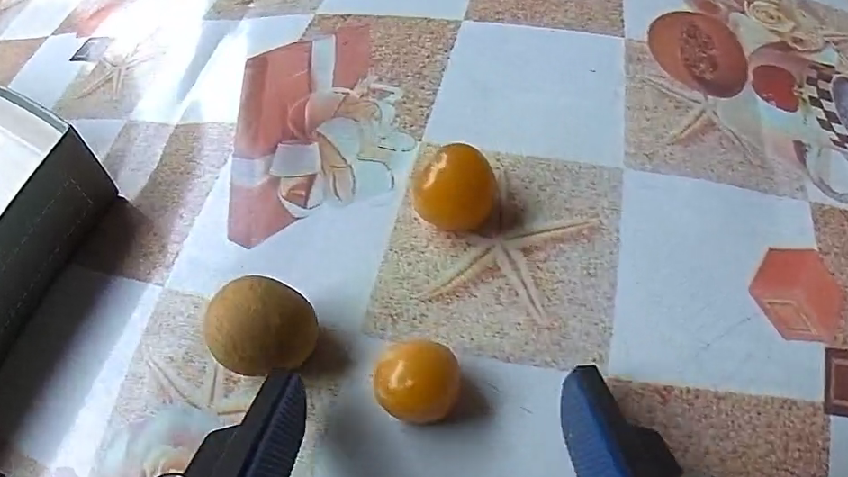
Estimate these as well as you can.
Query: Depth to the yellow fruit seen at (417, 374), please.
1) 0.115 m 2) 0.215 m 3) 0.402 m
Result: 1
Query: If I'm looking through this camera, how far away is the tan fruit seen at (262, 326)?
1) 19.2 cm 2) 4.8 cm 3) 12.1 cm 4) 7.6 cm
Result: 3
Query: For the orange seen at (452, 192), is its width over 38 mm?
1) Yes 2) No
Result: 2
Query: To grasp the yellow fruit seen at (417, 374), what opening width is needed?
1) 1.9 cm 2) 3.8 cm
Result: 1
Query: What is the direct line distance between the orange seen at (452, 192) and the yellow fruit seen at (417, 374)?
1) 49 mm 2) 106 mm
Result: 1
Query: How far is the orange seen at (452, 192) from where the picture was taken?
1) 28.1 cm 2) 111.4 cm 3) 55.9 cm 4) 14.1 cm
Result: 4
